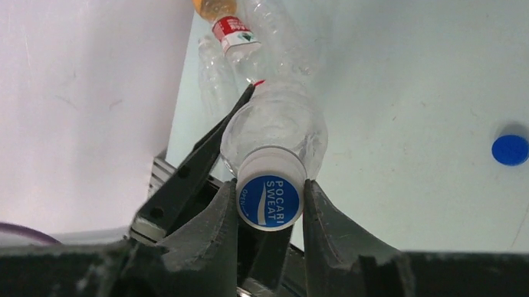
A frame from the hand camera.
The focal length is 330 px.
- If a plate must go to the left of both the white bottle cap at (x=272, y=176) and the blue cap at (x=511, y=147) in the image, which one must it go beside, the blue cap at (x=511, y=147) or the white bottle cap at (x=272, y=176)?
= the white bottle cap
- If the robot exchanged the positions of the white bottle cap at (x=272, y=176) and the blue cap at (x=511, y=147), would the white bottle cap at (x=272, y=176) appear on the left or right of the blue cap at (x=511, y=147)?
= right
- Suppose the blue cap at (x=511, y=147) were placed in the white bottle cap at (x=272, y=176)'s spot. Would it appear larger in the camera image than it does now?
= yes
